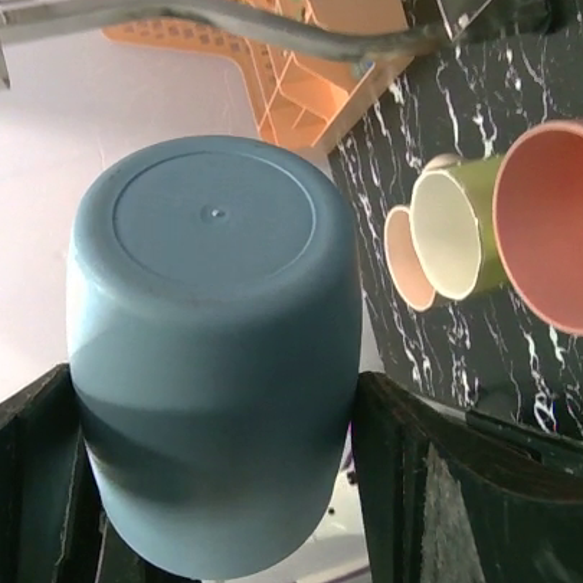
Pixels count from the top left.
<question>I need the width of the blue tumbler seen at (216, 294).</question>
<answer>roughly 6.0 cm</answer>
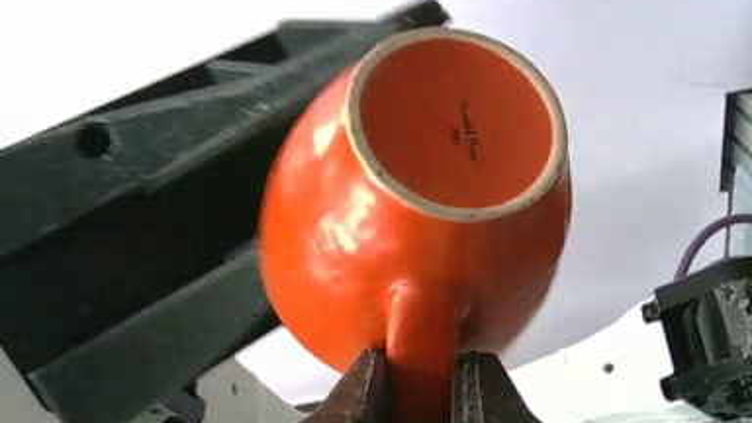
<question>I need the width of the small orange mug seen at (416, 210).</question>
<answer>roughly 5.7 cm</answer>
